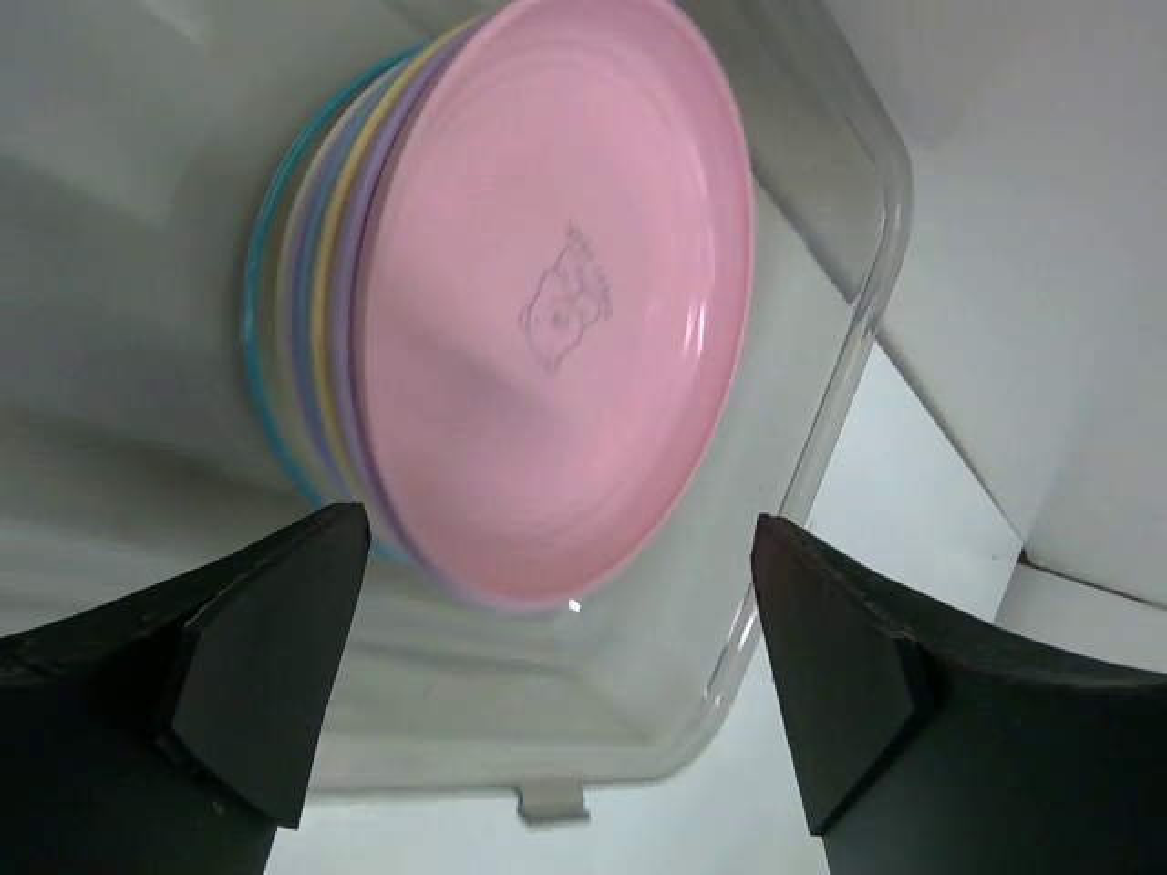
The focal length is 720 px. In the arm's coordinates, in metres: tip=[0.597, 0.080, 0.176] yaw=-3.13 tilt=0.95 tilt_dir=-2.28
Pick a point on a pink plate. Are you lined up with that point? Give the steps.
Pink plate: pixel (557, 250)
Where the gripper would land if lowered straight down: (395, 463)
Gap right in the picture ~ 0.075 m
Gap up in the picture ~ 0.060 m
Picture right, in the arm's axes = (cos(yaw), sin(yaw)) = (cos(-3.13), sin(-3.13)) = (-1.000, -0.012)
Picture up, in the arm's axes = (-sin(yaw), cos(yaw)) = (0.012, -1.000)
Move = gap right * picture right + gap up * picture up = 0.075 * (-1.000, -0.012) + 0.060 * (0.012, -1.000) = (-0.074, -0.061) m
New position = tip + move = (0.597, 0.080) + (-0.074, -0.061) = (0.523, 0.019) m
Distance to move = sqrt((-0.074)**2 + (-0.061)**2) = 0.096 m
Lined up (within 0.02 m)? 0.096 >= 0.02, so no
